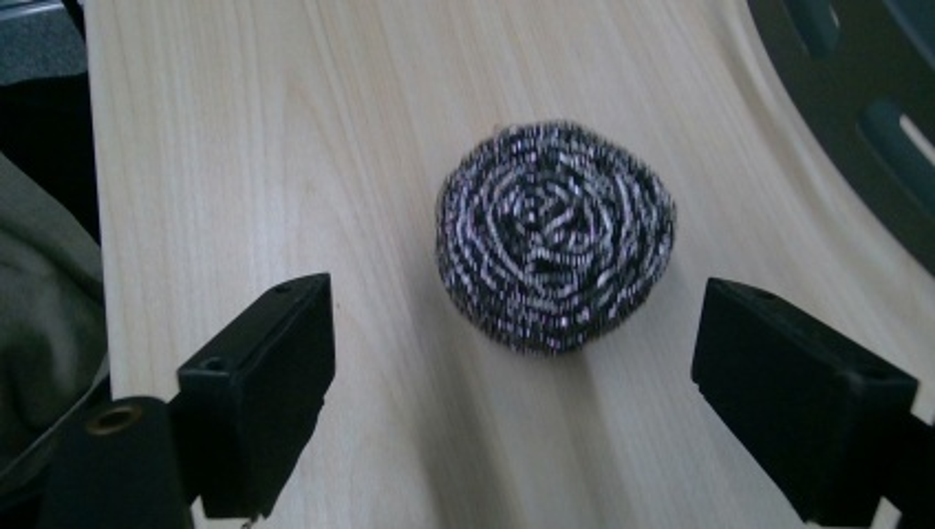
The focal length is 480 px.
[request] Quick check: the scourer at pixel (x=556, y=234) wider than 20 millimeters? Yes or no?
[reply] Yes
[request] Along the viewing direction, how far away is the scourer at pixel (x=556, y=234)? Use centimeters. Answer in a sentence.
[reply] Along the camera's viewing axis, the scourer at pixel (x=556, y=234) is 11 centimeters out.
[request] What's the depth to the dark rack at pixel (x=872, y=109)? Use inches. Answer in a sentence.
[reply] The depth of the dark rack at pixel (x=872, y=109) is 5 inches.
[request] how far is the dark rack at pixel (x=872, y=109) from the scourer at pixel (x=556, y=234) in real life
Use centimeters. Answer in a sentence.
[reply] The real-world distance between the scourer at pixel (x=556, y=234) and the dark rack at pixel (x=872, y=109) is approximately 11 centimeters.
